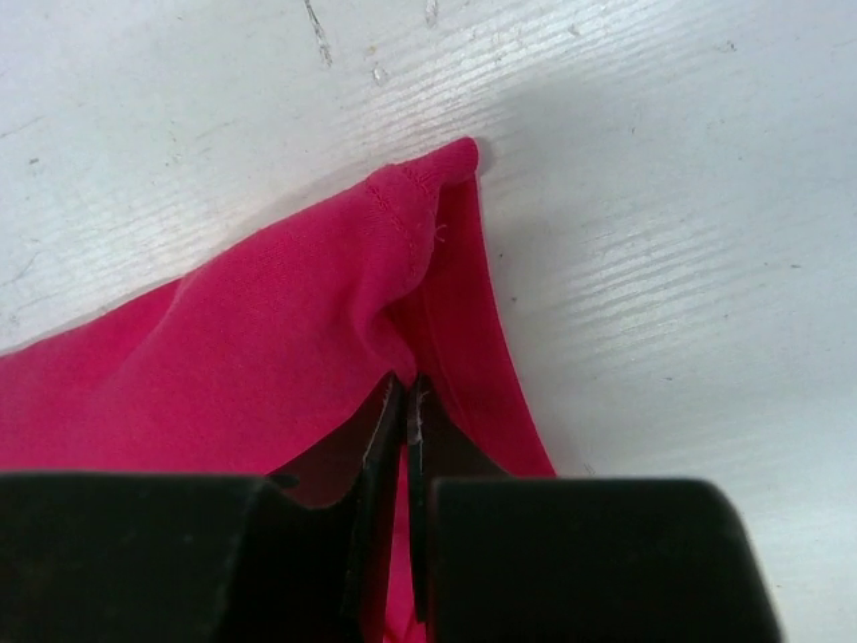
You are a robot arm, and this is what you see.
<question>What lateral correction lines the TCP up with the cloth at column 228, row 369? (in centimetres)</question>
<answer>left by 5.2</answer>
